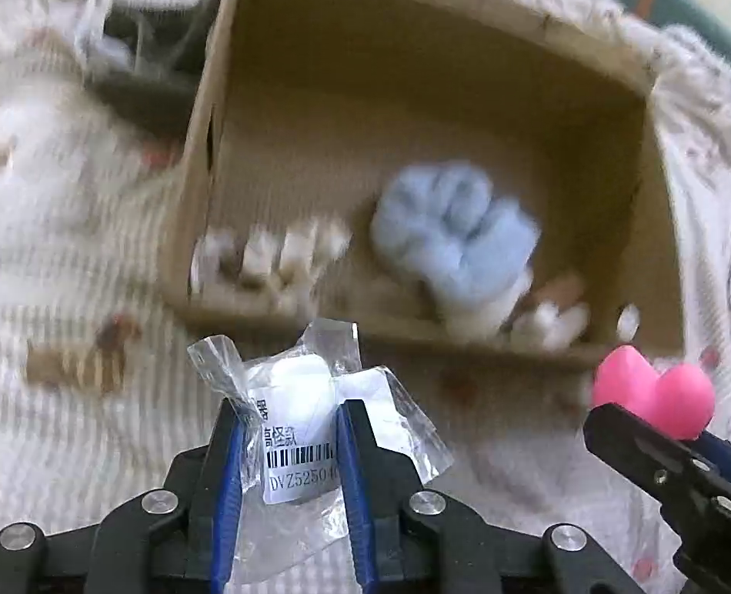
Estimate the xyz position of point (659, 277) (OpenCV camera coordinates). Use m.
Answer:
(0.189, -0.011, 0.262)

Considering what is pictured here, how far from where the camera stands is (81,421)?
0.189 meters

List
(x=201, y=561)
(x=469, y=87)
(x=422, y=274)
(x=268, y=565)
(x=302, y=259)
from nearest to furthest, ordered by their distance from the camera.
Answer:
1. (x=201, y=561)
2. (x=268, y=565)
3. (x=302, y=259)
4. (x=422, y=274)
5. (x=469, y=87)

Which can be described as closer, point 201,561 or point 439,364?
point 201,561

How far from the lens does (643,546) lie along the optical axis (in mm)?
244

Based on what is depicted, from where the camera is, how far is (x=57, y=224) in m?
0.240

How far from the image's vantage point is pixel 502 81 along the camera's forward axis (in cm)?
28.6

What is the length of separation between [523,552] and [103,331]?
8.43 inches

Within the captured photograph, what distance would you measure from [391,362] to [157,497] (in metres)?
0.197

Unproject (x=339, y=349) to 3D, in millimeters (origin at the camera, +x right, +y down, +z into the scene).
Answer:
(-7, 15, 136)

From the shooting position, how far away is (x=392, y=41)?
10.17 inches

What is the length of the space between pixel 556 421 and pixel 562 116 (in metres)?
0.214

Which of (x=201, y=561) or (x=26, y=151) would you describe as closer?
(x=201, y=561)

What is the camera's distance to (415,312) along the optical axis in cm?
28.3

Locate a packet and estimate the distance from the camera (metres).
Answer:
[297, 418], 0.116 metres

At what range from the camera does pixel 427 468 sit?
0.425ft

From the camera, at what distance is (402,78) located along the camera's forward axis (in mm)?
294

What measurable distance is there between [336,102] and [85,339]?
0.221m
